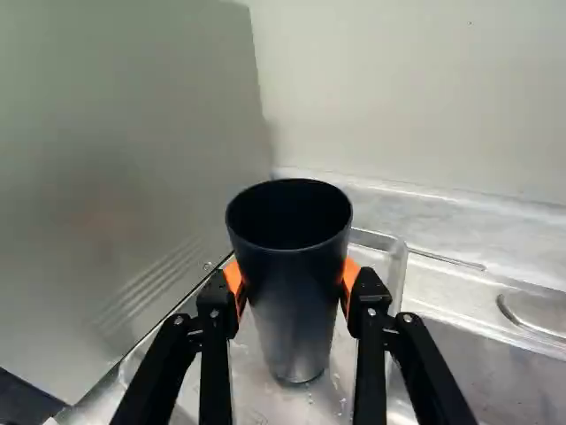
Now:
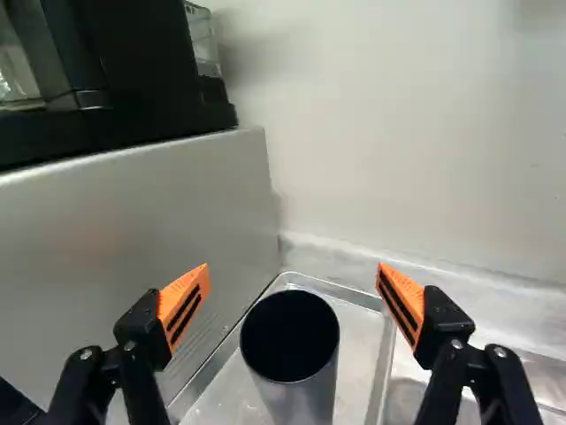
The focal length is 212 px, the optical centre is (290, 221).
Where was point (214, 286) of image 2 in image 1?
[192, 213]
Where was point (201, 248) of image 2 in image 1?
[166, 152]
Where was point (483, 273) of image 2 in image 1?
[511, 202]
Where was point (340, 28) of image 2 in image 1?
out of view
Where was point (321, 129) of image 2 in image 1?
[324, 20]
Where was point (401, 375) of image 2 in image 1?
[410, 313]
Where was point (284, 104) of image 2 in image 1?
out of view
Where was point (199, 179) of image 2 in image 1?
[155, 47]
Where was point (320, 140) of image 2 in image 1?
[323, 36]
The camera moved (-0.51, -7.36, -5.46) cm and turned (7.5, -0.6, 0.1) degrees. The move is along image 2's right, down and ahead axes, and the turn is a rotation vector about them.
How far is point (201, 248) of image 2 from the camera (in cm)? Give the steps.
Same point in image 1: (166, 152)
Lens distortion: small
Corrected for the turn = (166, 152) rotated by (-7.5, 0.6, -0.1) degrees = (173, 182)
Parallax in y = 182 - 248 = -66 px
Pixels from centre = 182 - 221 = -39 px
Depth = (focal length × move down - pixels from centre × move ahead) / parallax = (212 × (-7.36) - (-39) × (-5.46)) / (-66) = (-1560.32 - 212.94) / (-66) = -1773.26 / (-66) = 26.9 cm
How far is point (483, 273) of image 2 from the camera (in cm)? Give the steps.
Same point in image 1: (511, 202)
Lens distortion: too large to triangulate
Depth ≈ 33.3 cm
